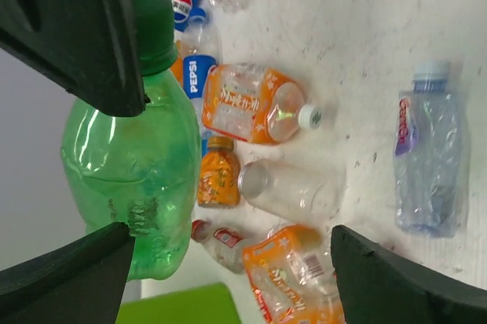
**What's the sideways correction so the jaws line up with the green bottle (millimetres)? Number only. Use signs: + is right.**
-36

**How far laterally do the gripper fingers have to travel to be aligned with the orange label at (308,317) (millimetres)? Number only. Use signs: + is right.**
+90

